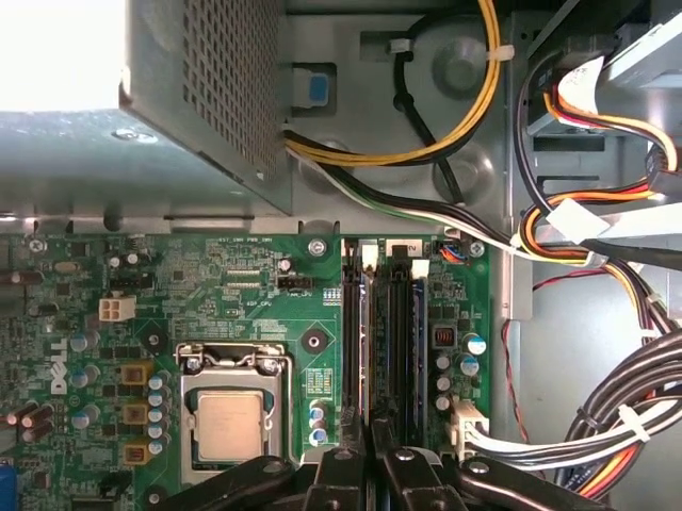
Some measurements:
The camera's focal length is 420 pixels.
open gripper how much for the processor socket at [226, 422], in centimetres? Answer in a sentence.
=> A grasp on the processor socket at [226, 422] requires a jaw opening of about 3.0 centimetres.
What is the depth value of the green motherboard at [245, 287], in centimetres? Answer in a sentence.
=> The green motherboard at [245, 287] sits 19.6 centimetres from the camera.
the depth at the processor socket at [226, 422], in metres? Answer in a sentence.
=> The processor socket at [226, 422] lies at roughly 0.191 metres from the camera.
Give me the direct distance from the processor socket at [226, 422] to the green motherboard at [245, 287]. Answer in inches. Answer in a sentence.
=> A string stretched from the processor socket at [226, 422] to the green motherboard at [245, 287] would measure 2.4 inches.
